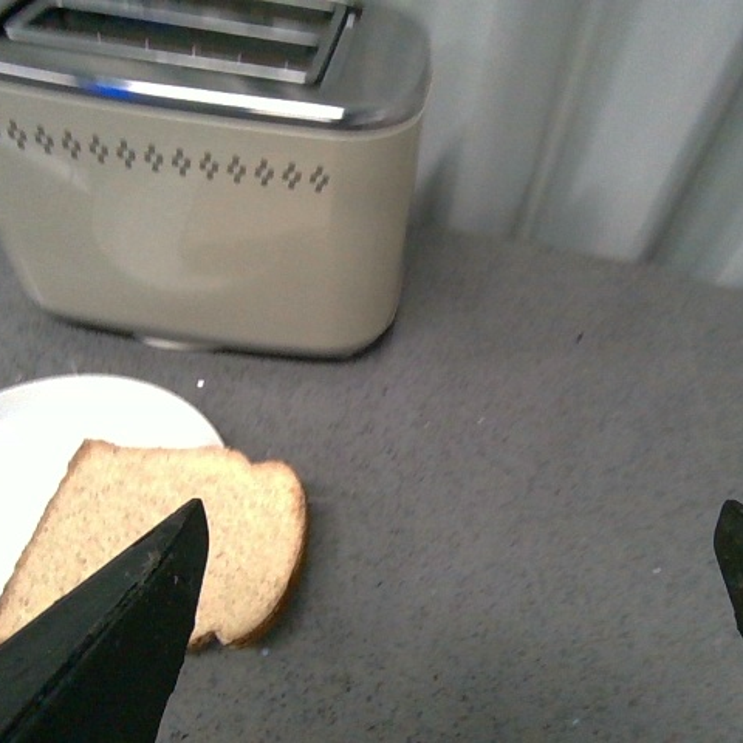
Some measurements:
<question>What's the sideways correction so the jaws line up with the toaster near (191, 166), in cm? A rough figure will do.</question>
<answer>11 cm to the left</answer>
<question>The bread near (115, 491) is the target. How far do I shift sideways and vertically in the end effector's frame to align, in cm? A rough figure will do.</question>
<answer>15 cm to the left and 14 cm down</answer>
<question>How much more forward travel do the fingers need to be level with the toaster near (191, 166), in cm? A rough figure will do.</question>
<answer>about 23 cm</answer>
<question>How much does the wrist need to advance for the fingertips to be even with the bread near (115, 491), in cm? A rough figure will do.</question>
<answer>about 17 cm</answer>
